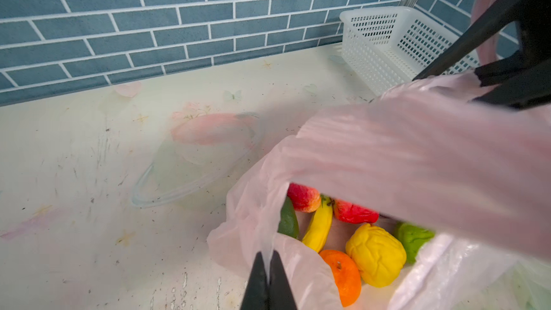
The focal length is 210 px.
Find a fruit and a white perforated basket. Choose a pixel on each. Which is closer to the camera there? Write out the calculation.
Fruit: pixel (377, 252), depth ≈ 26.2 cm
White perforated basket: pixel (394, 40), depth ≈ 68.5 cm
Compare the depths: 26.2 < 68.5
Closer to the camera: fruit
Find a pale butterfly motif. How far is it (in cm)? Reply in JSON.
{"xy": [230, 97], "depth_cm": 49.1}
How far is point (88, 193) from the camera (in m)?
0.339
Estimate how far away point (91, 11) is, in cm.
40.7
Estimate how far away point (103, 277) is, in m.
0.279
